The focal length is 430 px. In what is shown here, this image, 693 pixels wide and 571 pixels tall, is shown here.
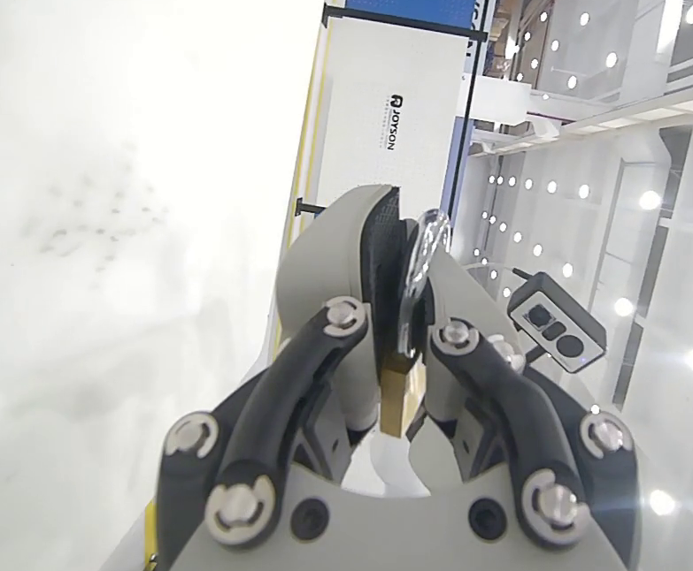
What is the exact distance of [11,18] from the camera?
171 mm

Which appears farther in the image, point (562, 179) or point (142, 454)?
point (562, 179)

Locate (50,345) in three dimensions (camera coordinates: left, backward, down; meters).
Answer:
(0.161, -0.255, 0.032)

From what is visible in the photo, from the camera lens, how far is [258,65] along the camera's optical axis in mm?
415

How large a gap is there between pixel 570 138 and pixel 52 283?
784.2cm

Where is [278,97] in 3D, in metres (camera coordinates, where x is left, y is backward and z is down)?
(0.083, -0.496, -0.224)

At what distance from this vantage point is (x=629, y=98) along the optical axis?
16.601 feet

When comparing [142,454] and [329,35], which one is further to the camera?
[329,35]

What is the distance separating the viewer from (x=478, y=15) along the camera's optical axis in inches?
104.24

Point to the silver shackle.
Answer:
(427,239)

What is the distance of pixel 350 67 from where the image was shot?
115.13 inches

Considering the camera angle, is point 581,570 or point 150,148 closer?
point 581,570

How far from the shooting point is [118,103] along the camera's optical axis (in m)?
0.247

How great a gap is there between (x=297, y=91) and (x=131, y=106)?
13.67 inches

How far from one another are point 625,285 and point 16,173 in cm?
677.8

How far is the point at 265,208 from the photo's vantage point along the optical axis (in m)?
0.560

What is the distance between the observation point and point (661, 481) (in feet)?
16.264

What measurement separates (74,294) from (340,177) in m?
3.026
